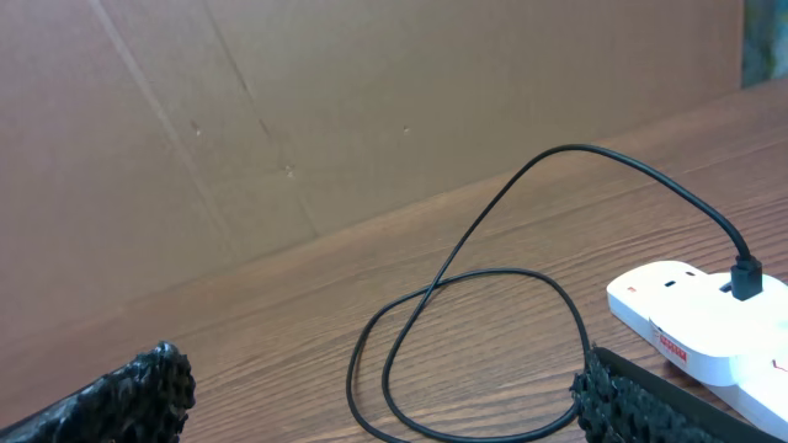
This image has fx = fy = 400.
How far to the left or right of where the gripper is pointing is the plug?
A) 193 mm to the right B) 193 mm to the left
A
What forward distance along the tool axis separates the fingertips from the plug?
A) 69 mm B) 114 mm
B
